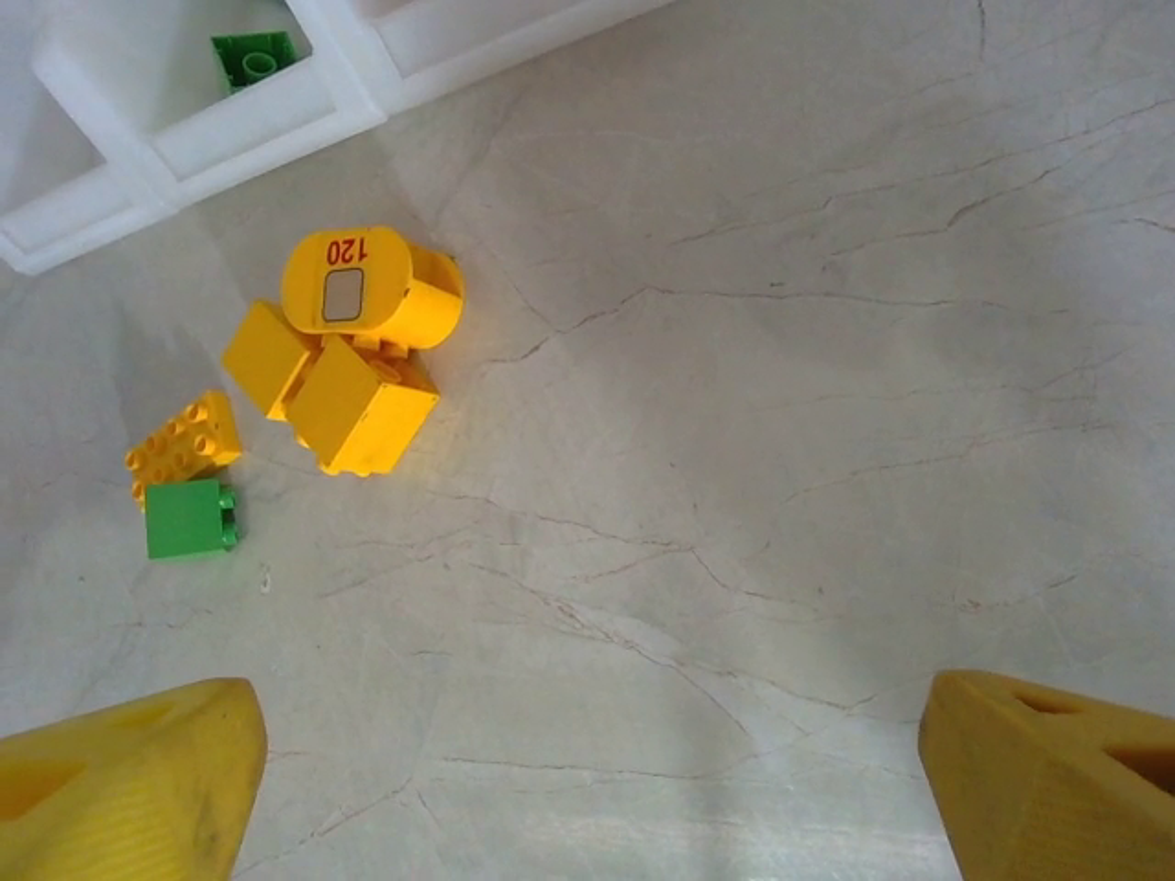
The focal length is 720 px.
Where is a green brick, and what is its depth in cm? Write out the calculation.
Position in the image: (190, 514)
Opposite edges: (148, 523), (234, 515)
Apparent size = √((234 − 148)² + (523 − 515)²) = 86 px
Real size ≈ 3.5 cm
Distance = focal length × real size ÷ apparent size = 720 × 3.5 ÷ 86 = 29.3 cm
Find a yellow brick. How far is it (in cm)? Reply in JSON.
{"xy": [197, 441], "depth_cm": 31.6}
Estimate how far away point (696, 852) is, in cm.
21.6
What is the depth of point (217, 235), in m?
0.34
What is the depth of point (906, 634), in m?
0.20
